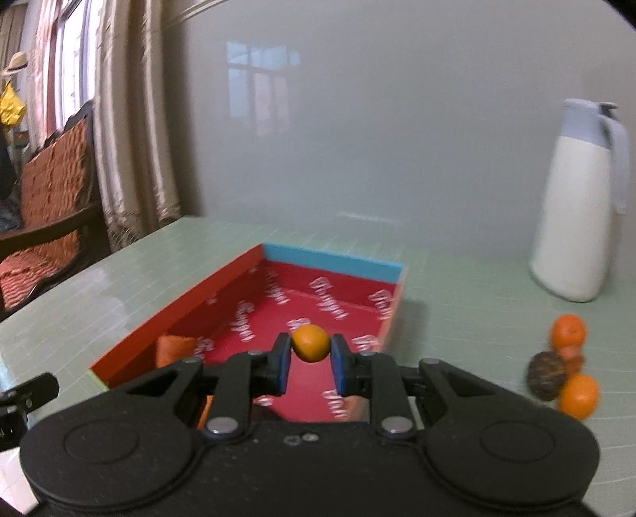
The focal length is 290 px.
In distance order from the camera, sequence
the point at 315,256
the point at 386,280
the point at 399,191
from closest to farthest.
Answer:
the point at 386,280 < the point at 315,256 < the point at 399,191

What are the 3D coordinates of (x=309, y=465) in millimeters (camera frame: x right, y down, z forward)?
(0, 36, 46)

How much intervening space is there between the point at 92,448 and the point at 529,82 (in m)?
0.533

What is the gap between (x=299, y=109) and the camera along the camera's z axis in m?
0.465

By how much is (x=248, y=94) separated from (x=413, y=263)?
0.438 m

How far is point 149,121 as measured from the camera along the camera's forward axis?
53.8 centimetres

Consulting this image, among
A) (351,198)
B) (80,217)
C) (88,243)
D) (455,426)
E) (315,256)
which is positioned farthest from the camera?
(88,243)

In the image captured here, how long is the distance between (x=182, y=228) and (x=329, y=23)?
0.482m

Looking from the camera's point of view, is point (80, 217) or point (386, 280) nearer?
point (386, 280)

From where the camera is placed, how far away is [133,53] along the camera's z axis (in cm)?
45.5

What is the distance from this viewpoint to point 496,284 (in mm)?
329

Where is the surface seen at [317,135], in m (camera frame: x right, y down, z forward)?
(0.010, -0.235, 0.473)

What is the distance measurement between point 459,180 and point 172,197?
60.8 cm

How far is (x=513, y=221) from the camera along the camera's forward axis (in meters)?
0.377

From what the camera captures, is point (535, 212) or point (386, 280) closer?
point (386, 280)

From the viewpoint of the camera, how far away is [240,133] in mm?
540

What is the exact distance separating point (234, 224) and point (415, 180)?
0.346 metres

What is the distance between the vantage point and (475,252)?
42.8cm

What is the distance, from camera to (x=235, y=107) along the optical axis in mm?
519

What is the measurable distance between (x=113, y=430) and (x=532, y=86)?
528 mm

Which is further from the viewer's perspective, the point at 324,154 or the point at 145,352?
the point at 324,154

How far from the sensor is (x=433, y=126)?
1.248ft

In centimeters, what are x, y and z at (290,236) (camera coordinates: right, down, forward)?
(-3.5, -5.7, 48.8)
